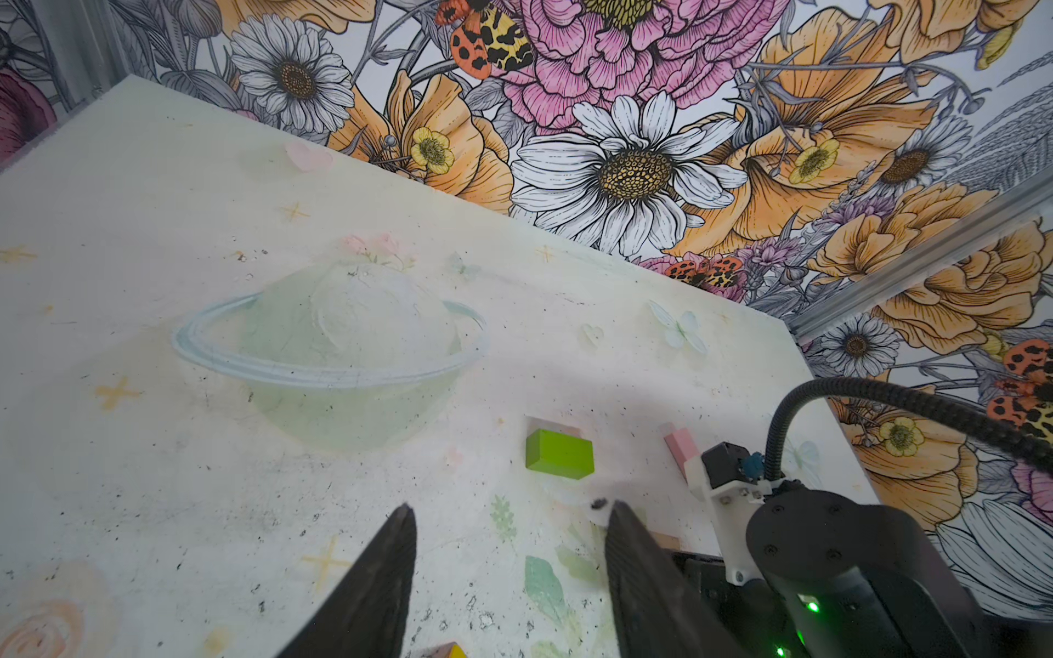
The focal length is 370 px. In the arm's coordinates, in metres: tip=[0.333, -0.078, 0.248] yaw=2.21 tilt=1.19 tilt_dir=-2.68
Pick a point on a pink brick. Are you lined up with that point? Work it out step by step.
Pink brick: at (681, 442)
Going straight down, the gripper lands at: (371, 602)
Gap right in the image ~ 0.326 m
Gap up in the image ~ 0.152 m
Image right, in the arm's axes = (cos(yaw), sin(yaw)) = (cos(2.21), sin(2.21)) = (-0.597, 0.803)
Image up, in the arm's axes = (-sin(yaw), cos(yaw)) = (-0.803, -0.597)
Move = gap right * image right + gap up * image up = 0.326 * (-0.597, 0.803) + 0.152 * (-0.803, -0.597) = (-0.317, 0.171) m
New position = tip + move = (0.333, -0.078) + (-0.317, 0.171) = (0.016, 0.093) m
Distance to move = sqrt((-0.317)**2 + 0.171**2) = 0.360 m
Lined up (within 0.02 m)? 0.360 >= 0.02, so no
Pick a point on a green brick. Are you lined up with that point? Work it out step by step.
Green brick: at (557, 453)
Going straight down, the gripper lands at: (371, 602)
Gap right in the image ~ 0.141 m
Gap up in the image ~ 0.108 m
Image right, in the arm's axes = (cos(yaw), sin(yaw)) = (cos(2.21), sin(2.21)) = (-0.597, 0.803)
Image up, in the arm's axes = (-sin(yaw), cos(yaw)) = (-0.803, -0.597)
Move = gap right * image right + gap up * image up = 0.141 * (-0.597, 0.803) + 0.108 * (-0.803, -0.597) = (-0.171, 0.049) m
New position = tip + move = (0.333, -0.078) + (-0.171, 0.049) = (0.162, -0.029) m
Distance to move = sqrt((-0.171)**2 + 0.049**2) = 0.178 m
Lined up (within 0.02 m)? 0.178 >= 0.02, so no
